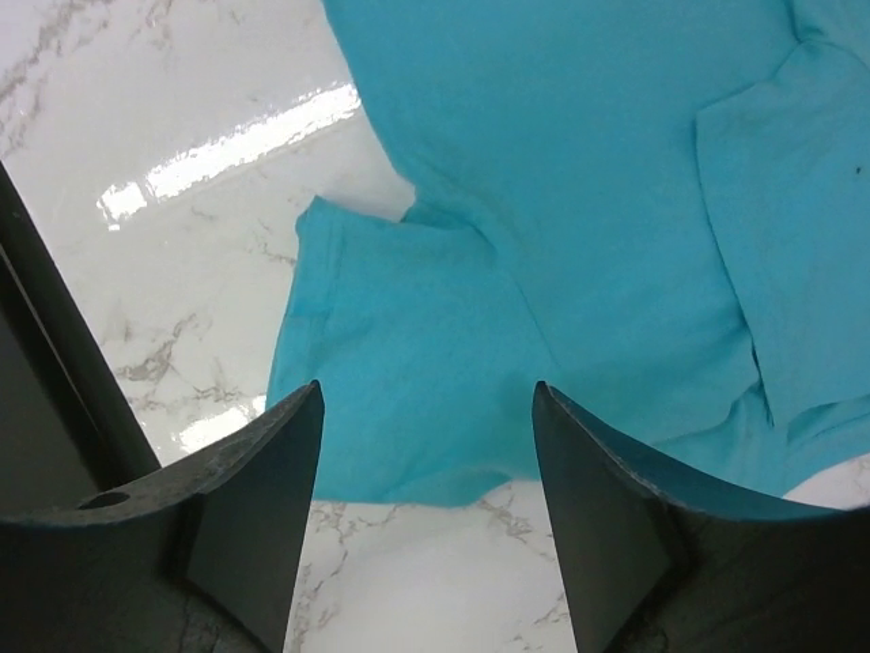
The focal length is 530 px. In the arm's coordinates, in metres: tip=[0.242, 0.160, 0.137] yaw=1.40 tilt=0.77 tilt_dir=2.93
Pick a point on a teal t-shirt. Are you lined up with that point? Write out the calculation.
Teal t-shirt: at (635, 230)
Where the gripper would land if it went straight down: (418, 345)
Error right in the picture: about 0.110 m
Error up in the picture: about 0.058 m
Picture right, in the arm's axes = (cos(yaw), sin(yaw)) = (cos(1.40), sin(1.40)) = (0.170, 0.985)
Picture up, in the arm's axes = (-sin(yaw), cos(yaw)) = (-0.985, 0.170)
Move = error right * picture right + error up * picture up = 0.110 * (0.170, 0.985) + 0.058 * (-0.985, 0.170) = (-0.038, 0.118) m
Goal = tip + move = (0.242, 0.160) + (-0.038, 0.118) = (0.204, 0.278) m
Length of the move = sqrt((-0.038)^2 + 0.118^2) = 0.124 m
Lined up (within 0.02 m)? 0.124 >= 0.02, so no
